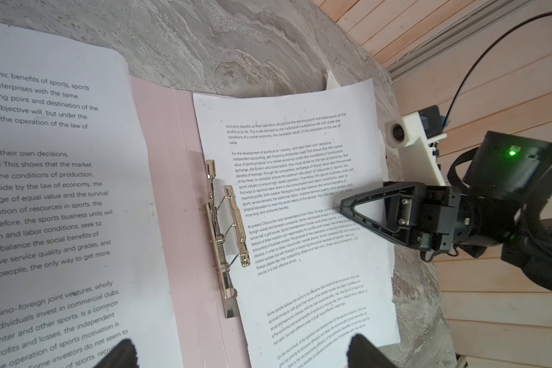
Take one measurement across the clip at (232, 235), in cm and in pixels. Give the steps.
True size: about 3.1 cm
Edges: (211, 240), (245, 233)
Size in the image = sqrt((245 - 211)^2 + (240 - 233)^2) = 35 px
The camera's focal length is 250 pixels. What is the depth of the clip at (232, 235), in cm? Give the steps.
Distance = focal length * true size / size in the image = 250 * 3.1 / 35 = 22.1 cm
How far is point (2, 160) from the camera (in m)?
0.149
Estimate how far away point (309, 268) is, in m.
0.293
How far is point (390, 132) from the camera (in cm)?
29.6
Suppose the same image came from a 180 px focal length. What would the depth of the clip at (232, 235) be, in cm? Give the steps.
Distance = focal length * true size / size in the image = 180 * 3.1 / 35 = 15.9 cm
